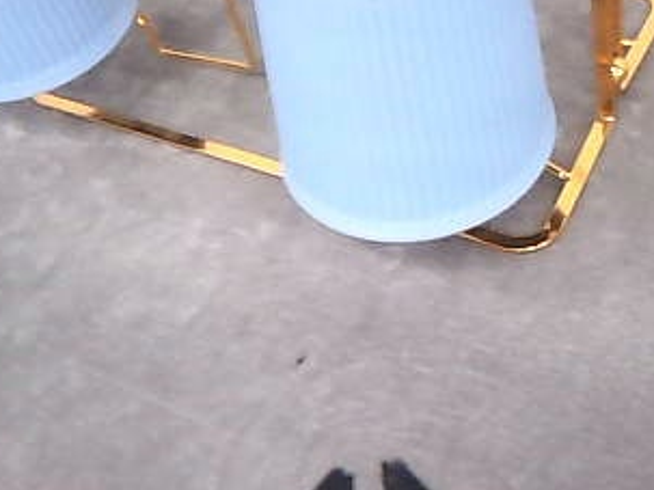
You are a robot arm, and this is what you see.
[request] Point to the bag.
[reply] No bag in this image
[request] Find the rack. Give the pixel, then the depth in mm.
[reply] (x=588, y=165), 319 mm
